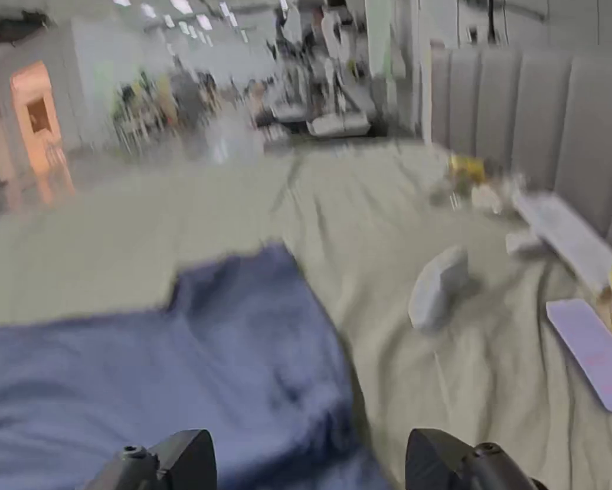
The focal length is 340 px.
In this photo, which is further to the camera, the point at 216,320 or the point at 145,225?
the point at 145,225

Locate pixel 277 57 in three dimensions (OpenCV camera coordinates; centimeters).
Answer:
(-33.5, -222.7, 360.3)

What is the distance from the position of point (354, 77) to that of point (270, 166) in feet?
7.246

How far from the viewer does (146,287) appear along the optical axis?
0.460m

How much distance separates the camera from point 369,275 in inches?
17.50

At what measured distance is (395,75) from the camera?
11.081 ft

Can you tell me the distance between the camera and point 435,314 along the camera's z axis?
1.148ft

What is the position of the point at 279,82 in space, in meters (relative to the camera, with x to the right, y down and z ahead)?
(-0.323, -1.986, 3.819)

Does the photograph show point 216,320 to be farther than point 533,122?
No

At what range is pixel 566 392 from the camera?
238 mm

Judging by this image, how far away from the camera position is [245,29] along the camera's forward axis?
19.321ft

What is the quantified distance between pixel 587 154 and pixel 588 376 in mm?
436

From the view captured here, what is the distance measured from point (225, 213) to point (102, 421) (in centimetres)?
48.0

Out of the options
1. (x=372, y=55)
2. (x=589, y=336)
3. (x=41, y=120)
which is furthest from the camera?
(x=41, y=120)

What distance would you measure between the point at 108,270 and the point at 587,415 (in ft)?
2.269

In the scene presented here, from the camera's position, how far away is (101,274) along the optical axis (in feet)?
1.654

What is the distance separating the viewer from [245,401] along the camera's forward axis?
0.267 meters

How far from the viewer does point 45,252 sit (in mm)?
621

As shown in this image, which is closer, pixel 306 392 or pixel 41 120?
pixel 306 392

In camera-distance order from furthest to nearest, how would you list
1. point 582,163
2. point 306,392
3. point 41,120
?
point 41,120 > point 582,163 > point 306,392

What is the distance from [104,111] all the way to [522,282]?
7.479 m

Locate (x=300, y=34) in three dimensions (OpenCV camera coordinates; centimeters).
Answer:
(-7.8, -252.7, 354.5)

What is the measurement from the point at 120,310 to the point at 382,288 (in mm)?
356
